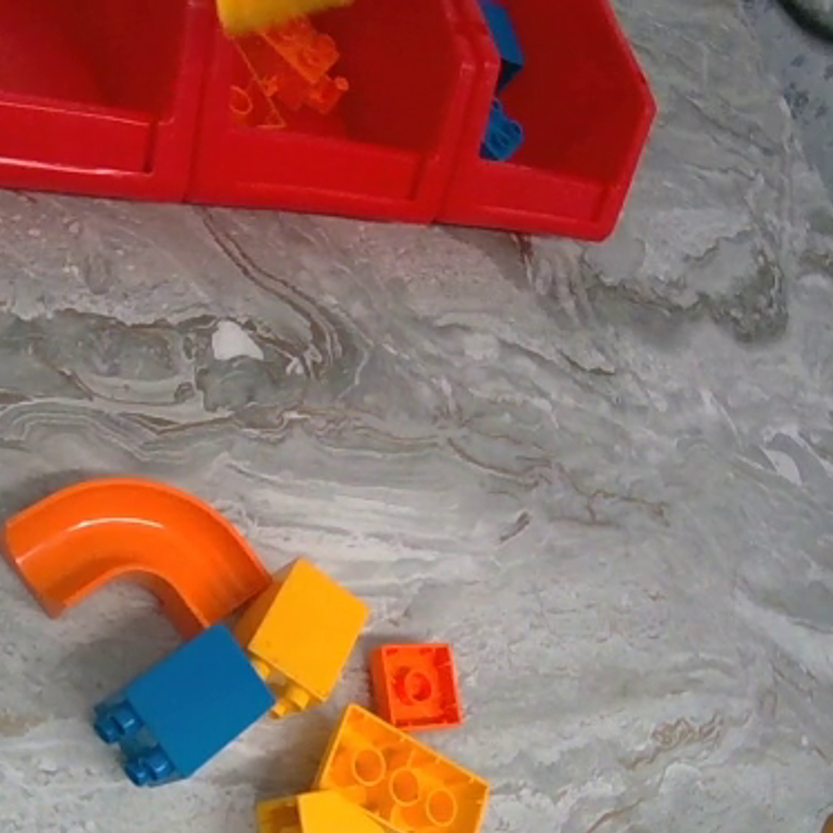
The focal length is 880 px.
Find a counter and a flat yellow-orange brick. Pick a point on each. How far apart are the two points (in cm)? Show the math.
Counter: pixel (592, 447), depth ≈ 44.3 cm
Flat yellow-orange brick: pixel (403, 782), depth ≈ 30.6 cm
Offset in the image plane ≈ 16.7 cm
Depth offset = 44.3 - 30.6 = 13.7 cm
Total distance = √(offset in the image plane² + depth offset²) = √(16.7² + 13.7²) = 21.6 cm
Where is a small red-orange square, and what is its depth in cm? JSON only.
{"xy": [414, 686], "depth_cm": 33.3}
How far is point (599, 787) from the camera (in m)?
0.373
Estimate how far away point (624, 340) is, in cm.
48.7
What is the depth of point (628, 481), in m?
0.448
